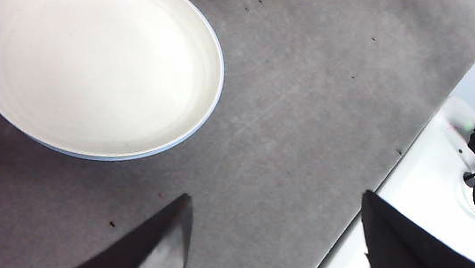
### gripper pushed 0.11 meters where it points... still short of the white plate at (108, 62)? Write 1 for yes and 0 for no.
1

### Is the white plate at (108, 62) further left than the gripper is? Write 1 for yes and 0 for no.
1

